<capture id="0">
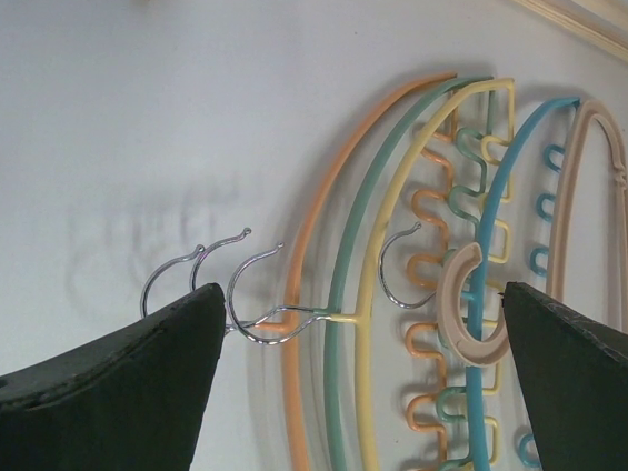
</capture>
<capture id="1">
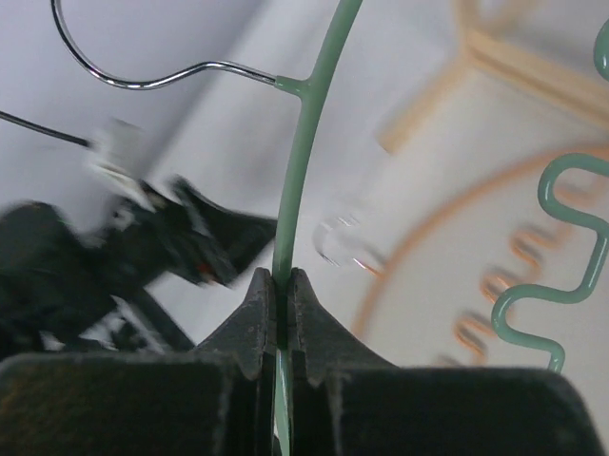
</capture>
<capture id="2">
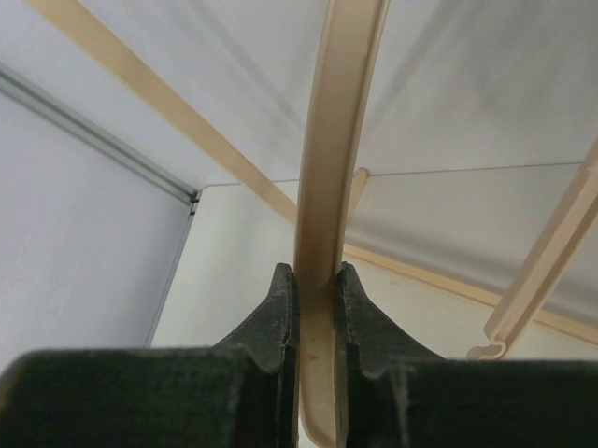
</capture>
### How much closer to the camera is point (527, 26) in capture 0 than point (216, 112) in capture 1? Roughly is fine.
0.19 m

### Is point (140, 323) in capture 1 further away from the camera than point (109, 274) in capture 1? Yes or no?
yes

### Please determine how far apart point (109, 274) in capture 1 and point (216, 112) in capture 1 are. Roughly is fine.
about 0.36 m

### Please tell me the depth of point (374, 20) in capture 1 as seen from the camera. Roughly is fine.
about 0.53 m

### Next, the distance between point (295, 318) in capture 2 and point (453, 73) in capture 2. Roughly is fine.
about 0.39 m

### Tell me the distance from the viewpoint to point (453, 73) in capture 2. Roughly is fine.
about 0.41 m

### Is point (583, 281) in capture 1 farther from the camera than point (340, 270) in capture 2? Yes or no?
yes

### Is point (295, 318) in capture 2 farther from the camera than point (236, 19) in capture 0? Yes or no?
no

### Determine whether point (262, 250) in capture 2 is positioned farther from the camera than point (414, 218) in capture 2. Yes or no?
yes

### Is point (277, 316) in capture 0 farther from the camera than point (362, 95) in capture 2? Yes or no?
yes

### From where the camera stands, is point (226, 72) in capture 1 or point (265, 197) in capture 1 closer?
point (265, 197) in capture 1

